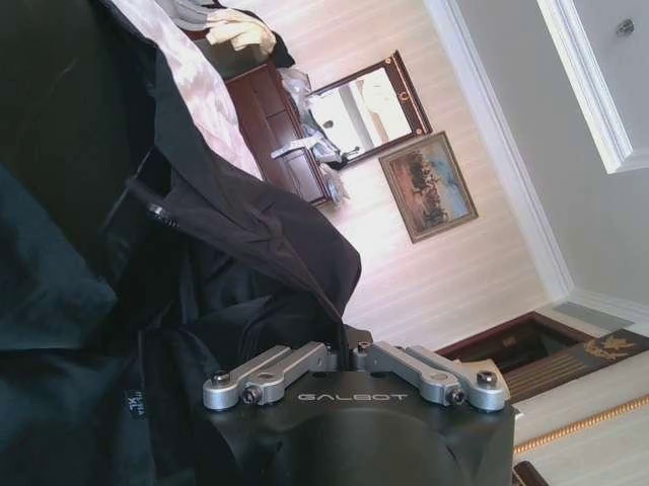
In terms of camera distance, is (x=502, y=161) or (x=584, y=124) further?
(x=502, y=161)

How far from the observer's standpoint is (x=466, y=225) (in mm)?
3503

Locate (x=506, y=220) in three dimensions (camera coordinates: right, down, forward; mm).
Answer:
(1647, -223, 3489)

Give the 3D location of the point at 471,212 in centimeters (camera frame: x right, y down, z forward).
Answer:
(132.9, -29.4, 348.3)

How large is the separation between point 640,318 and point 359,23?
3.128 meters

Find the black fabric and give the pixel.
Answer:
(203, 203)

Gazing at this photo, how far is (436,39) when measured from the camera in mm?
3437

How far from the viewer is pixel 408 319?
11.702ft

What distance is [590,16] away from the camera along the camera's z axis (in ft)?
7.476

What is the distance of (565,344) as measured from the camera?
292.8cm

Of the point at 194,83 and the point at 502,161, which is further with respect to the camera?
the point at 502,161

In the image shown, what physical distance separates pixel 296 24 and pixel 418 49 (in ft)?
3.563

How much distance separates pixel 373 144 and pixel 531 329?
82.62 inches

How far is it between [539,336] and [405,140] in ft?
6.702

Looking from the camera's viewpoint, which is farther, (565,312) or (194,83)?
(565,312)

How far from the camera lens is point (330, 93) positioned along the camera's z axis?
3422 mm

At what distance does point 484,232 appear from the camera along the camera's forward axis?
3501 mm

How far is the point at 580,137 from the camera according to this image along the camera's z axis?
2592mm
